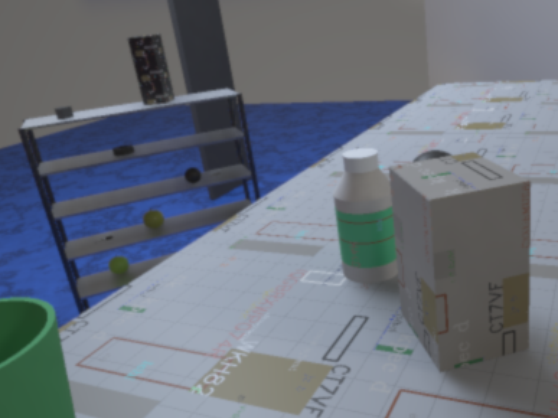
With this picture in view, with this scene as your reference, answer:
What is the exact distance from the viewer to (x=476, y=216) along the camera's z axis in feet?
1.03

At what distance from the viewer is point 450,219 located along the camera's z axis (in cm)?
31.4

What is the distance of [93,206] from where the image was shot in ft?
5.81

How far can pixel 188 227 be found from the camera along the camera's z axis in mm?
1866

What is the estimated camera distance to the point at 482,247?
0.32m

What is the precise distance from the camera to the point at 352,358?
38.3 cm

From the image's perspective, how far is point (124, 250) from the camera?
8.233 ft

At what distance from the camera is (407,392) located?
0.34 m
